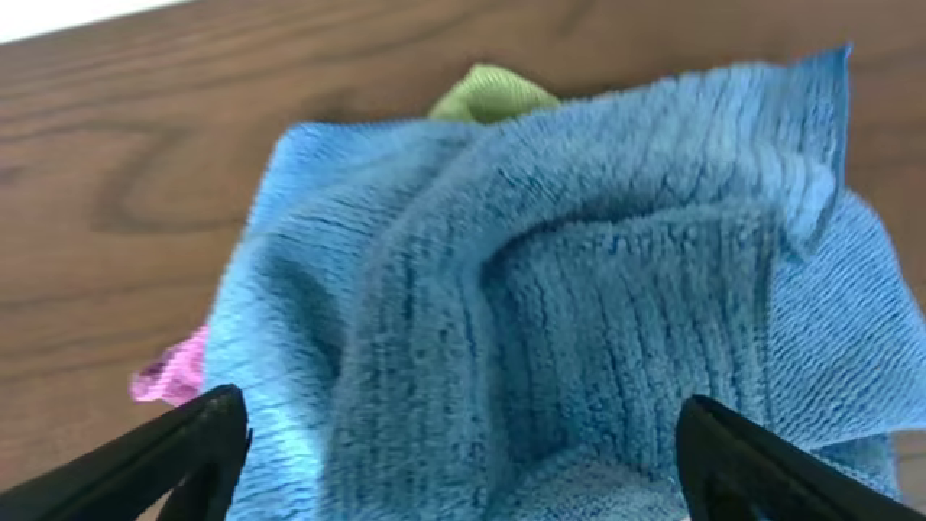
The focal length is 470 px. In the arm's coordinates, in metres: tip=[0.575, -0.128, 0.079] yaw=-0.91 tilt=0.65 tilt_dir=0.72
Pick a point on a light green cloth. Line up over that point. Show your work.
Light green cloth: at (494, 94)
Going straight down, the gripper lands at: (469, 400)
Gap right in the image ≈ 0.010 m
Gap up in the image ≈ 0.117 m
Image right, in the arm's axes = (cos(yaw), sin(yaw)) = (cos(-0.91), sin(-0.91)) = (0.614, -0.790)
Image up, in the arm's axes = (-sin(yaw), cos(yaw)) = (0.790, 0.614)
Move = gap right * image right + gap up * image up = 0.010 * (0.614, -0.790) + 0.117 * (0.790, 0.614) = (0.099, 0.064) m
Goal = tip + move = (0.575, -0.128) + (0.099, 0.064) = (0.674, -0.064) m
Distance to move = sqrt(0.099^2 + 0.064^2) = 0.118 m
Already lined up (within 0.02 m)? 0.118 >= 0.02, so no
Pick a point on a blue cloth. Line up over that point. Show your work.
Blue cloth: at (554, 268)
Going straight down, the gripper lands at: (469, 400)
Gap right in the image ≈ 0.025 m
Gap up in the image ≈ 0.039 m
Image right, in the arm's axes = (cos(yaw), sin(yaw)) = (cos(-0.91), sin(-0.91)) = (0.614, -0.790)
Image up, in the arm's axes = (-sin(yaw), cos(yaw)) = (0.790, 0.614)
Move = gap right * image right + gap up * image up = 0.025 * (0.614, -0.790) + 0.039 * (0.790, 0.614) = (0.046, 0.004) m
Goal = tip + move = (0.575, -0.128) + (0.046, 0.004) = (0.621, -0.124) m
Distance to move = sqrt(0.046^2 + 0.004^2) = 0.046 m
Already lined up (within 0.02 m)? 0.046 >= 0.02, so no
